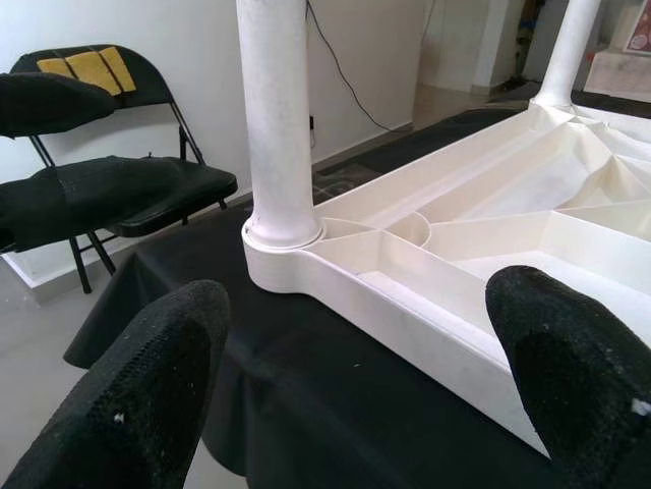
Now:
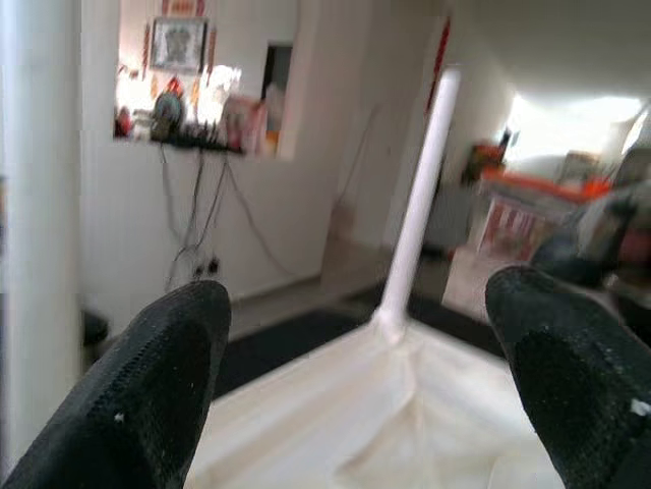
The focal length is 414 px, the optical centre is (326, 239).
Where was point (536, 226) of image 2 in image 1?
out of view
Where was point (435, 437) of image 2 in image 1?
[650, 189]
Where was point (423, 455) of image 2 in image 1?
[642, 202]
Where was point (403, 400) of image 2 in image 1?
[600, 160]
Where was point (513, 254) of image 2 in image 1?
out of view
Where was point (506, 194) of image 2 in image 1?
out of view
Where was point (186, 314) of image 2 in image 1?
on the gripper
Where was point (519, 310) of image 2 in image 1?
on the gripper
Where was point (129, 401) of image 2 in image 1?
on the gripper
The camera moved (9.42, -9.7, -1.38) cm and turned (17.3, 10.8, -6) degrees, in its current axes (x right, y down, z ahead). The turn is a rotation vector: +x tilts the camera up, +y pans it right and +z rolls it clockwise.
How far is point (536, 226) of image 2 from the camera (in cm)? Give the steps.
In image 1: out of view, so can't triangulate
Depth ≈ 121.2 cm
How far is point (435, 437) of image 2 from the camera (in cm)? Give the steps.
In image 1: (650, 189)
Lens distortion: small
Without the rotation = (650, 189) rotated by (-17.3, -10.8, 6) degrees = (541, 341)
Disparity in x = 541 − 435 = 106 px
Pixels from centre = 541 − 326 = 215 px
Depth = (focal length × move right − pixels from centre × move ahead) ÷ disparity = (414 × 9.42 − 215 × (-1.38)) ÷ 106 = (3899.88 − (-296.7)) ÷ 106 = 4196.58 ÷ 106 = 39.6 cm
